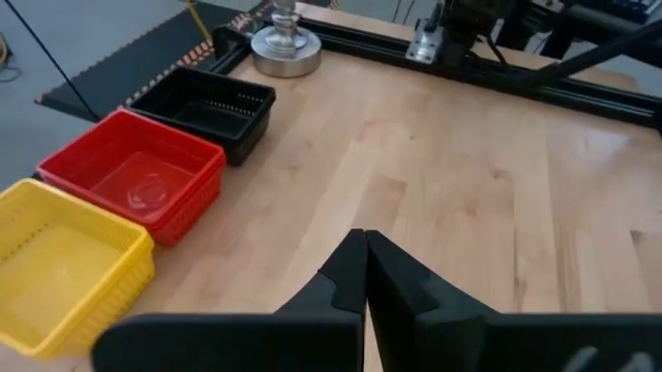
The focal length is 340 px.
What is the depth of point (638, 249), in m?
0.40
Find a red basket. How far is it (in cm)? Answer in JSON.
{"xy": [137, 166], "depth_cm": 41.5}
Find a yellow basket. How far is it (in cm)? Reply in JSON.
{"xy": [77, 262], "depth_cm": 32.7}
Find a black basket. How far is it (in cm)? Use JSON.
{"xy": [208, 103], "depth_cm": 49.3}
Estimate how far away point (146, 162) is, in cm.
42.0
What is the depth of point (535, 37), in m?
0.77
